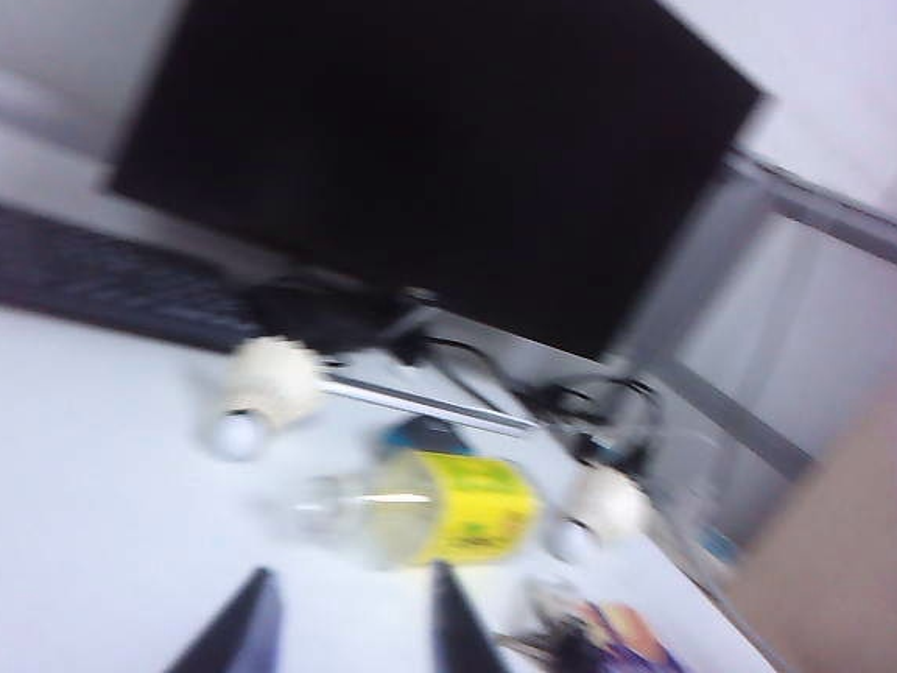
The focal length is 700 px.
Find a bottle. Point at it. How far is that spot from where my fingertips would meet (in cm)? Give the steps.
Where the fingertips would meet: at (357, 584), depth ≈ 9.5 cm
Bottle: at (424, 508), depth ≈ 39.6 cm
Forward = object depth - fingertip depth = 39.6 - 9.5 = 30.1 cm
Right of the fingertips ≈ 0.8 cm
Down from the fingertips ≈ 7.8 cm
Straight-line distance = sqrt(forward^2 + right^2 + down^2) = sqrt(30.1^2 + 0.8^2 + 7.8^2) = 31.1 cm
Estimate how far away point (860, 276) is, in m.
0.82
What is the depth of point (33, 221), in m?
0.51
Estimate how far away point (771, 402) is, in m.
0.87
